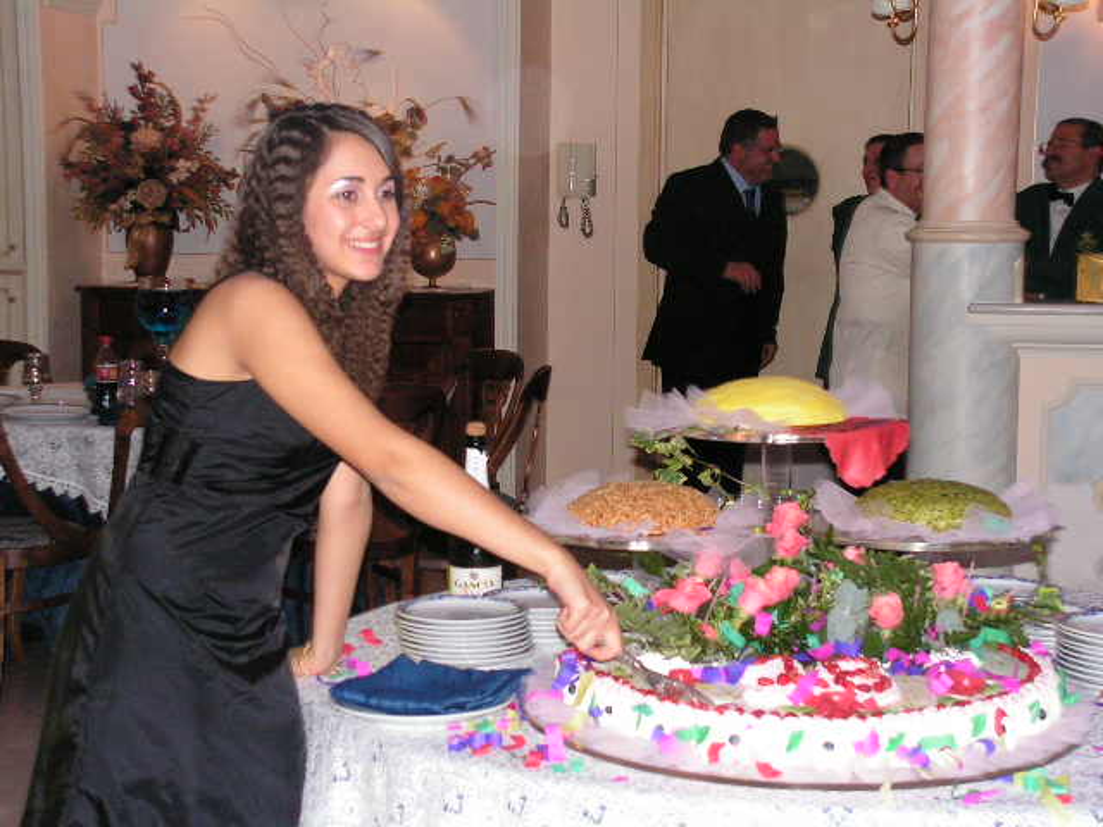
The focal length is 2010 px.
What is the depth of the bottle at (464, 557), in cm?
323.0
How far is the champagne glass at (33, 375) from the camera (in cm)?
652.3
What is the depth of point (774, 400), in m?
2.935
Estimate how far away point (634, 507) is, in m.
2.913
